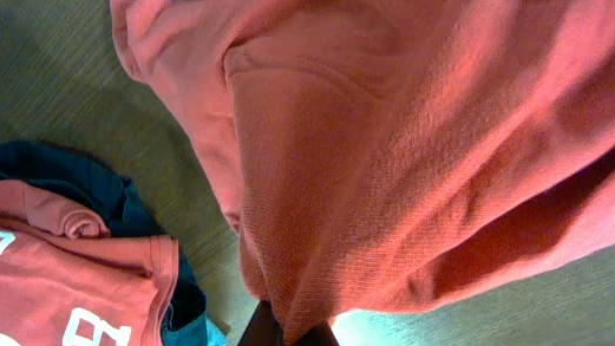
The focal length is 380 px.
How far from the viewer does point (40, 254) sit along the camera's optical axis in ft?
0.843

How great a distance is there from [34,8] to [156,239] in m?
0.203

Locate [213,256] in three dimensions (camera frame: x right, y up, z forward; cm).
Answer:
(-8.4, -7.4, 33.7)

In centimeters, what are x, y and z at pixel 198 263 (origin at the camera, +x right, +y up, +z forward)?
(-9.8, -8.2, 34.3)

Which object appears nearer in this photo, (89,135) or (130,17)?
(130,17)

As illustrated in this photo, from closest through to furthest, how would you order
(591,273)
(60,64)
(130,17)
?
(130,17)
(591,273)
(60,64)

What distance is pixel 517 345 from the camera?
30.5 centimetres

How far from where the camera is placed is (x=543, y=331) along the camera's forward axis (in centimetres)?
29.5

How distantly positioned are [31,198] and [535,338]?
1.293ft

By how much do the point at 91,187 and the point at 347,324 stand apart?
0.245m

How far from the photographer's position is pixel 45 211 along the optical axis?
26.8 centimetres

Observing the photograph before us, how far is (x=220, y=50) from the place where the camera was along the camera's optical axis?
220 millimetres

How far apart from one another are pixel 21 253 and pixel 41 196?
0.042 m

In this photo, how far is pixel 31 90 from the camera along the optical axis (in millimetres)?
315

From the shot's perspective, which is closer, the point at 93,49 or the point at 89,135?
the point at 93,49

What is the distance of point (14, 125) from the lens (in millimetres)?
332

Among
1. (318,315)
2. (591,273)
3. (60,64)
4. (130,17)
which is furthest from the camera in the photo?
(60,64)

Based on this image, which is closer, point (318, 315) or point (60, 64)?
point (318, 315)

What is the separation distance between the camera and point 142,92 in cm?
29.4

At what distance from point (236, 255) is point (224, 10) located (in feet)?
0.634

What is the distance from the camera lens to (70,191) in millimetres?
293

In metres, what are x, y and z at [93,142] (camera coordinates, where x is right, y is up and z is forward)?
(-0.183, 0.026, 0.320)
